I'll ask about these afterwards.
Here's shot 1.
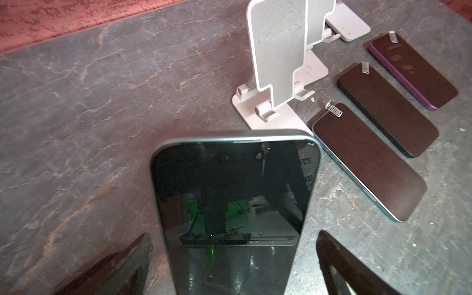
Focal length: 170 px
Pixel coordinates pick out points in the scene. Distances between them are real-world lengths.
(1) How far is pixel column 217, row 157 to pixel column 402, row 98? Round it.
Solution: 34 centimeters
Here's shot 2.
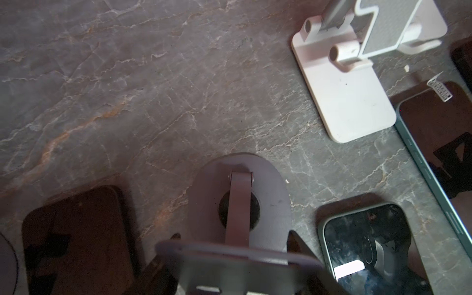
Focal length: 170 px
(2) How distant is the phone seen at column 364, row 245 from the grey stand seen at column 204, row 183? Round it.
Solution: 14 centimeters
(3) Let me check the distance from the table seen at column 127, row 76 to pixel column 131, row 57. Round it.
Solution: 2 centimeters
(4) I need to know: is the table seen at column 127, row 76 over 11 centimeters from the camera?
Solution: Yes
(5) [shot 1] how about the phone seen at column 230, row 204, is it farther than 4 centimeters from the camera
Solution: Yes
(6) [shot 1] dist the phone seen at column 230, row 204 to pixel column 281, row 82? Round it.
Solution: 14 centimeters
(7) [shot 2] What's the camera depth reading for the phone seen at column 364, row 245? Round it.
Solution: 13 centimeters
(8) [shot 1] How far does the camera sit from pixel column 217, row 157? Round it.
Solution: 6 centimeters
